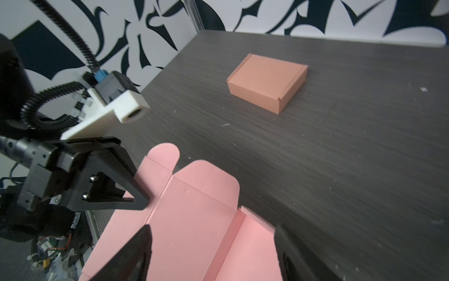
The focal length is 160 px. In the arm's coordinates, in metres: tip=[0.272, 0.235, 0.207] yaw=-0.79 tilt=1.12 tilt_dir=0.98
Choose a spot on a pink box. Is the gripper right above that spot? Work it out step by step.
Pink box: at (214, 242)
Going straight down, the gripper lands at: (259, 249)
Error right in the image ≈ -0.045 m
Error up in the image ≈ 0.005 m
Image right, in the arm's axes = (cos(yaw), sin(yaw)) = (cos(-0.79), sin(-0.79)) = (0.704, -0.710)
Image up, in the arm's axes = (-sin(yaw), cos(yaw)) = (0.710, 0.704)
Move = error right × image right + error up × image up = -0.045 × (0.704, -0.710) + 0.005 × (0.710, 0.704) = (-0.028, 0.035) m
Target = tip + move = (0.272, 0.235) + (-0.028, 0.035) = (0.244, 0.270) m
Distance to move = √((-0.028)² + 0.035²) = 0.045 m
Lined up (within 0.02 m)? 0.045 ≥ 0.02, so no
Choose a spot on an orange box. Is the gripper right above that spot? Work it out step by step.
Orange box: at (265, 80)
Going straight down, the gripper lands at: (259, 249)
Error right in the image ≈ 0.072 m
Error up in the image ≈ 0.299 m
Image right, in the arm's axes = (cos(yaw), sin(yaw)) = (cos(-0.79), sin(-0.79)) = (0.704, -0.710)
Image up, in the arm's axes = (-sin(yaw), cos(yaw)) = (0.710, 0.704)
Move = error right × image right + error up × image up = 0.072 × (0.704, -0.710) + 0.299 × (0.710, 0.704) = (0.263, 0.159) m
Target = tip + move = (0.272, 0.235) + (0.263, 0.159) = (0.535, 0.394) m
Distance to move = √(0.263² + 0.159²) = 0.307 m
Lined up (within 0.02 m)? 0.307 ≥ 0.02, so no
